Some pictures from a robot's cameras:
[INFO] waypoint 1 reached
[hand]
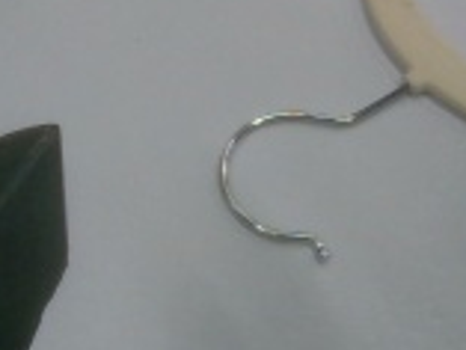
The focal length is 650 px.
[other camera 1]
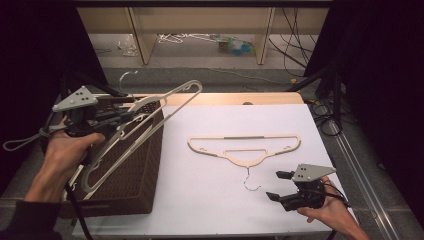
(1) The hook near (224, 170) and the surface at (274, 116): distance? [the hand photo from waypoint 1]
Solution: 0.027 m
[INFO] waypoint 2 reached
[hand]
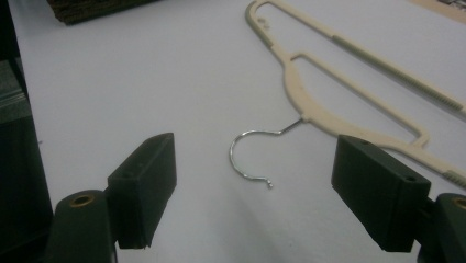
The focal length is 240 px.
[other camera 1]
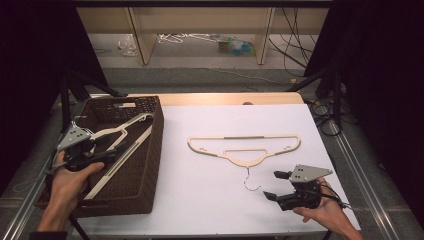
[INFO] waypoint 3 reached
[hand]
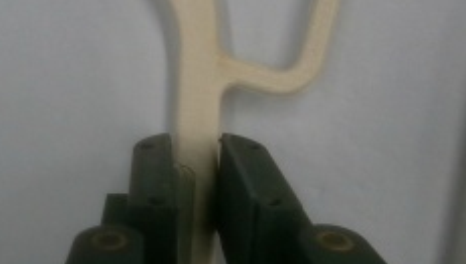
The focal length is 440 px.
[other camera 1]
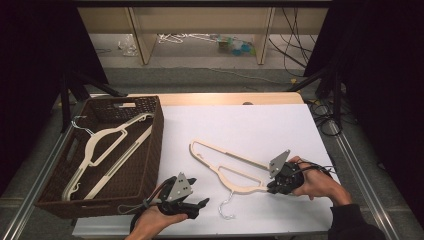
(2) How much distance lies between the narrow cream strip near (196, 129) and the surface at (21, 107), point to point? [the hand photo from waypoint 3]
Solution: 0.052 m
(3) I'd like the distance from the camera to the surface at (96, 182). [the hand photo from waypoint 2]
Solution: 0.180 m
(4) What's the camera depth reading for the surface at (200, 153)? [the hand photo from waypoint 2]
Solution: 0.193 m
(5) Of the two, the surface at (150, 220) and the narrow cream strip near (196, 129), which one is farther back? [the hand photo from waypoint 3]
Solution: The narrow cream strip near (196, 129)
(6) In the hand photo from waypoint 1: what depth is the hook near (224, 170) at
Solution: 0.204 m
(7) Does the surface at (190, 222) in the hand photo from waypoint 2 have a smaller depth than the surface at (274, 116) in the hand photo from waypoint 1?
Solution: Yes
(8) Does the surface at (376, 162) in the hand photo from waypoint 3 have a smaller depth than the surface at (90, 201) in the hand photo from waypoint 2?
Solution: No
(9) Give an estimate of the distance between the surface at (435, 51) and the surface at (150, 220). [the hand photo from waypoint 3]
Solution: 0.097 m
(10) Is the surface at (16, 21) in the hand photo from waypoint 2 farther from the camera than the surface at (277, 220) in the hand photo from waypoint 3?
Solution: Yes
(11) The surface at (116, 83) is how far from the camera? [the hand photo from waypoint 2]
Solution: 0.247 m
